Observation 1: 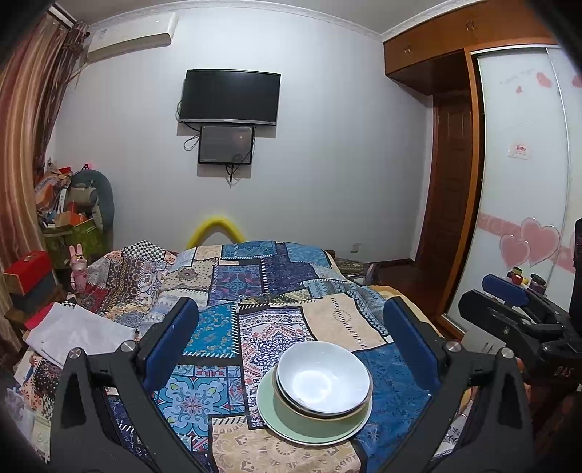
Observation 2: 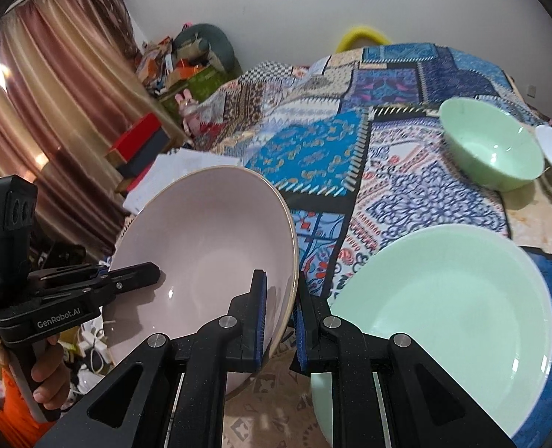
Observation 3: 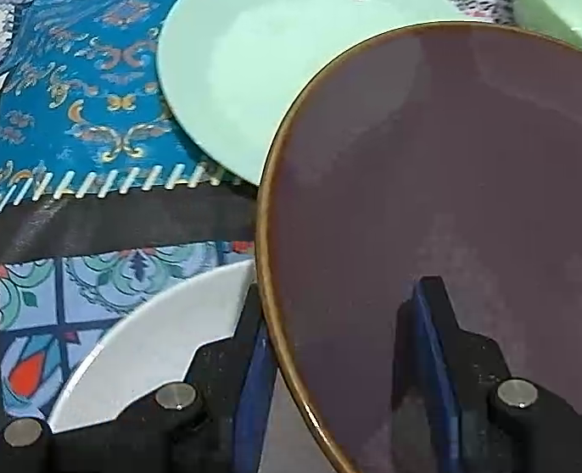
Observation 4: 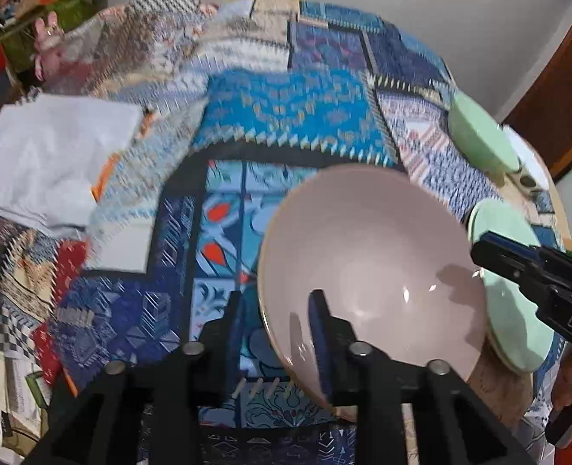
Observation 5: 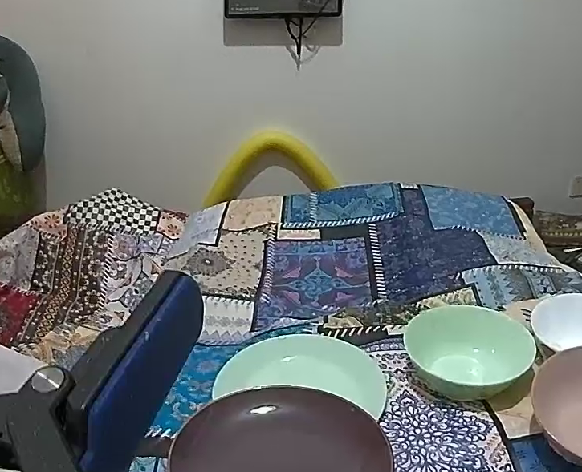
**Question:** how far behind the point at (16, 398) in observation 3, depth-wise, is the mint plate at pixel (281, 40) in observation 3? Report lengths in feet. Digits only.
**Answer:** 0.3

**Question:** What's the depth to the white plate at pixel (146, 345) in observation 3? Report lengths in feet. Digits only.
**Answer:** 0.6

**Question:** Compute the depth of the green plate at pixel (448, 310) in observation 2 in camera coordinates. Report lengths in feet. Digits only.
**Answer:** 0.4

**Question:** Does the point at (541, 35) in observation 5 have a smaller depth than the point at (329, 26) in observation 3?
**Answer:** no

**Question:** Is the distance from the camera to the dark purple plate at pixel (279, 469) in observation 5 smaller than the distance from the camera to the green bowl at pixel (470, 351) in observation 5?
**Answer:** yes

